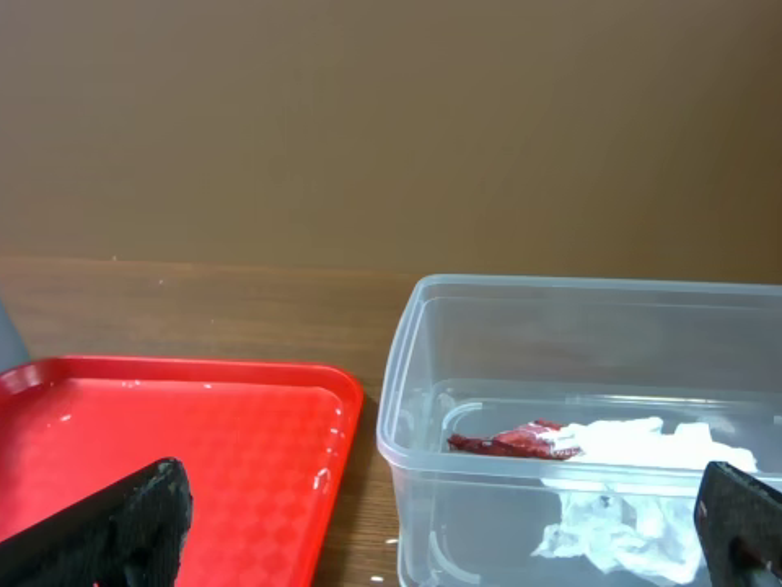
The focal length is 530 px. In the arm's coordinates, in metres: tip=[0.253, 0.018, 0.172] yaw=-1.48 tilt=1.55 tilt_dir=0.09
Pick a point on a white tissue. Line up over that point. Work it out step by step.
White tissue: pixel (631, 532)
Going straight down, the gripper lands: below the image
Gap right in the image ≈ 0.100 m
Gap up in the image ≈ 0.123 m
Image right, in the arm's axes = (cos(yaw), sin(yaw)) = (cos(-1.48), sin(-1.48)) = (0.091, -0.996)
Image up, in the arm's axes = (-sin(yaw), cos(yaw)) = (0.996, 0.091)
Move = gap right * image right + gap up * image up = 0.100 * (0.091, -0.996) + 0.123 * (0.996, 0.091) = (0.132, -0.088) m
Target = tip + move = (0.253, 0.018) + (0.132, -0.088) = (0.385, -0.070) m
Distance to move = sqrt(0.132^2 + (-0.088)^2) = 0.159 m
Already lined up (within 0.02 m)? 0.159 >= 0.02, so no
